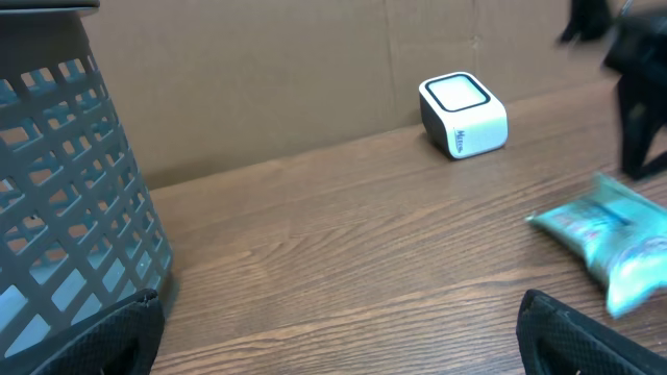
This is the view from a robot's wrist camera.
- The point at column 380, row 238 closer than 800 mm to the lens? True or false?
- True
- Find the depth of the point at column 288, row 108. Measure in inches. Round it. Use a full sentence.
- The range from the camera to the point at column 288, row 108 is 24 in.
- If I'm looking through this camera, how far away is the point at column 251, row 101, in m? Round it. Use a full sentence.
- The z-distance from the camera to the point at column 251, row 101 is 0.59 m.
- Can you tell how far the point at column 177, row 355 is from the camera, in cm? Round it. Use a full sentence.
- The camera is separated from the point at column 177, row 355 by 29 cm.
